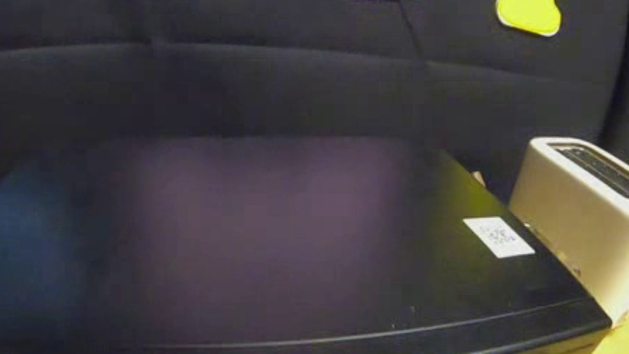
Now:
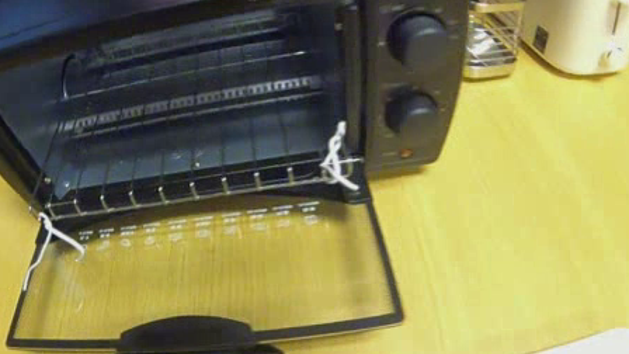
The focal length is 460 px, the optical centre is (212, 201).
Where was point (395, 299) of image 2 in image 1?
out of view
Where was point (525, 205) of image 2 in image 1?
out of view
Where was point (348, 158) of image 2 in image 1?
out of view
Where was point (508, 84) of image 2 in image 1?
hidden
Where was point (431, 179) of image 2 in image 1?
out of view
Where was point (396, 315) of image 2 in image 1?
out of view
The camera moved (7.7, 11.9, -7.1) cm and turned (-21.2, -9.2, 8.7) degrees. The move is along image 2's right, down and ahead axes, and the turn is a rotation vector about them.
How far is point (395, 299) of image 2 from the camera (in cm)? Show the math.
Match in image 1: out of view, so can't triangulate
Estimated depth ≈ 31.1 cm
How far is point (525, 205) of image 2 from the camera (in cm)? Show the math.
Match in image 1: out of view, so can't triangulate
Estimated depth ≈ 35.2 cm
